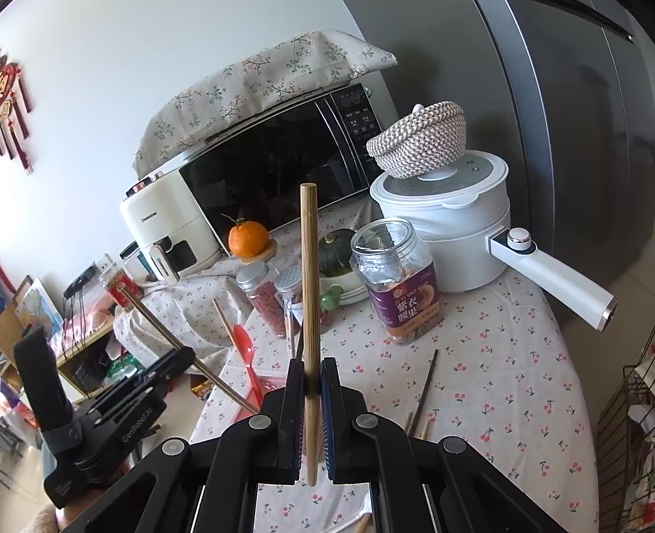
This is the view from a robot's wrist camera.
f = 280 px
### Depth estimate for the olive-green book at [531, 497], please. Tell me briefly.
I can't find the olive-green book in this picture.

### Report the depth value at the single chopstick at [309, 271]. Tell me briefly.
Estimated at 4.4 inches.

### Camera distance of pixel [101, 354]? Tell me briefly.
I'd say 32.9 inches.

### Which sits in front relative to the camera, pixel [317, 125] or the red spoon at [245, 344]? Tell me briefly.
The red spoon at [245, 344], it seems.

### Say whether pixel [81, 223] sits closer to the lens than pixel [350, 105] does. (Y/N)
N

